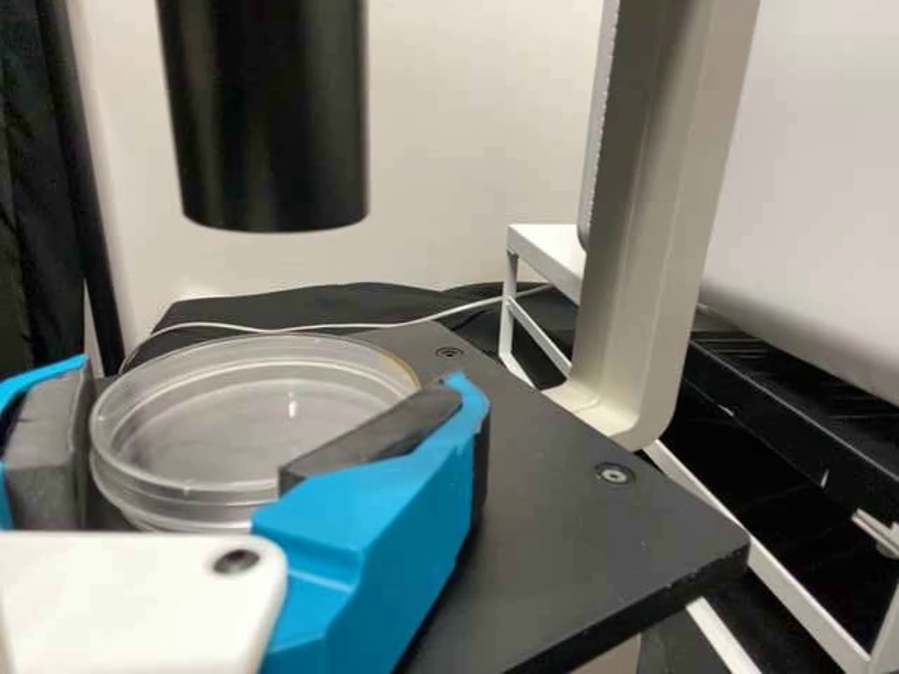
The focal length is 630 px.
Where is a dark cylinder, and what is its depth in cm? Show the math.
Position in the image: (268, 114)
Endpoints: (171, 117), (366, 113)
Size in the image = √((366 − 171)² + (117 − 113)²) = 195 px
True size ≈ 4.1 cm
Depth = focal length × true size ÷ size in the image = 630 × 4.1 ÷ 195 = 13.2 cm
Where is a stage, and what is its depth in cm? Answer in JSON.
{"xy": [562, 521], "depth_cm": 16.9}
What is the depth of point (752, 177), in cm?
30.5
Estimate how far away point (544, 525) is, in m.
0.167
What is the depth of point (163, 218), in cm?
72.5
